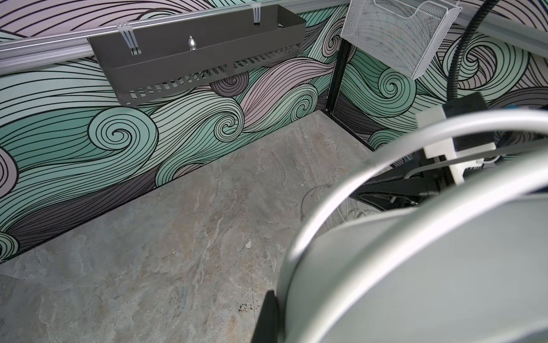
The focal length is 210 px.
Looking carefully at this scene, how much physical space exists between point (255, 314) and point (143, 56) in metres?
0.56

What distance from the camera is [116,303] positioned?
0.48m

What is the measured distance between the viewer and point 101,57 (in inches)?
15.75

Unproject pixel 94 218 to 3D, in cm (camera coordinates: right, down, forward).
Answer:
(-52.1, 12.9, 62.8)

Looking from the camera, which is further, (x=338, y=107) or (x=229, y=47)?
(x=338, y=107)

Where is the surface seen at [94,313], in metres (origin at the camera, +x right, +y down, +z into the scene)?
(-0.396, 0.293, 0.470)

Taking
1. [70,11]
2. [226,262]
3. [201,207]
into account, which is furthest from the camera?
[201,207]

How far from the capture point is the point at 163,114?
58.1cm

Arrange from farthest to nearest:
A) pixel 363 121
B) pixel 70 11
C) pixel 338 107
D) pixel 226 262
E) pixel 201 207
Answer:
pixel 338 107
pixel 363 121
pixel 201 207
pixel 226 262
pixel 70 11

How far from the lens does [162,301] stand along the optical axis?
0.48 m

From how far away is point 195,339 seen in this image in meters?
0.44

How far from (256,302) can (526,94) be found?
770mm

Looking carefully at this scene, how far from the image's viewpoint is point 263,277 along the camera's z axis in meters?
0.52

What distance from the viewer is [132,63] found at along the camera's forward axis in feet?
1.42

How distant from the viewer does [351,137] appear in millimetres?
842

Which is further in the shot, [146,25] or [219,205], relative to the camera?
[219,205]

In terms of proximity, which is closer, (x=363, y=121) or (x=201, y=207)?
(x=201, y=207)

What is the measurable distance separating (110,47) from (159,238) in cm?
41.6

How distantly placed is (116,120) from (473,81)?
0.91 meters

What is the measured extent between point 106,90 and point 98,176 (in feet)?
0.73

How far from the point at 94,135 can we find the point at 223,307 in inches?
18.97

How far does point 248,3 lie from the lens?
1.691 feet

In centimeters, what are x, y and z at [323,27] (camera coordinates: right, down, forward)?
(16.3, -43.9, 70.8)
